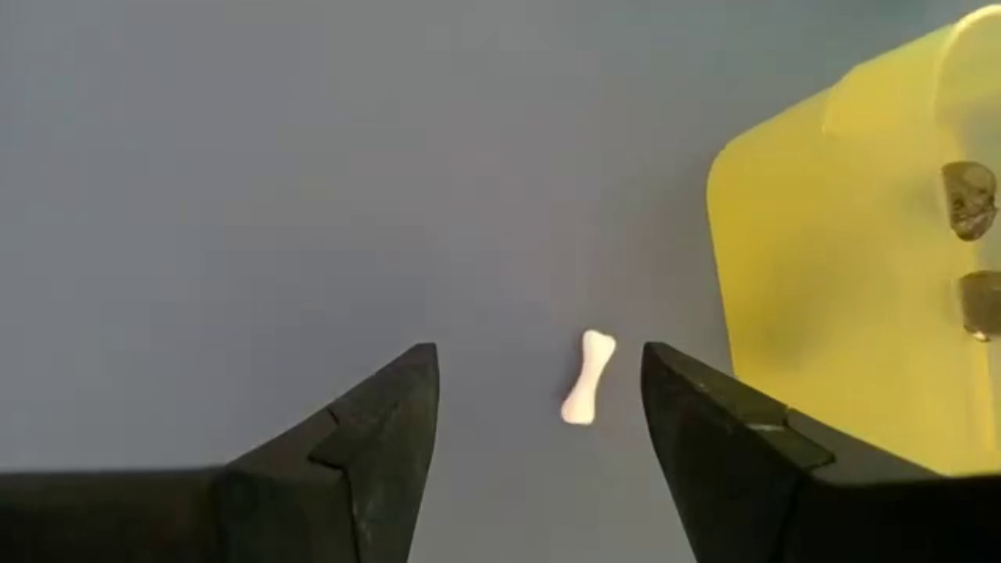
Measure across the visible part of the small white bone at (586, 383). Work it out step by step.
Actual size ≈ 2.6 cm
Edge pixels: (573, 425), (602, 332)
Size in the image = sqrt((602 - 573)^2 + (425 - 332)^2) = 97 px
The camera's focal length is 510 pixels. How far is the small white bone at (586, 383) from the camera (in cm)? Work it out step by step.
Depth = focal length * actual size / size in the image = 510 * 2.6 / 97 = 13.7 cm
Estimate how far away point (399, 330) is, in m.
0.127
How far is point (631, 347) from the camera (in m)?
0.144
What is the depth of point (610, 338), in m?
0.140
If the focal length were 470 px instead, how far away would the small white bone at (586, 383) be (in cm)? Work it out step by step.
Depth = focal length * actual size / size in the image = 470 * 2.6 / 97 = 12.6 cm
